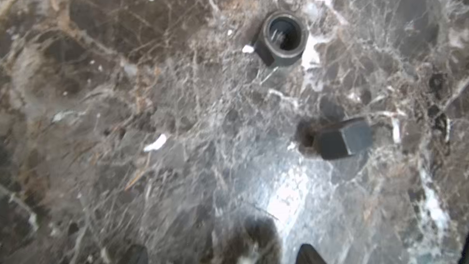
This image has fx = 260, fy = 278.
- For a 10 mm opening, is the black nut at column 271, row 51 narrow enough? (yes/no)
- No.
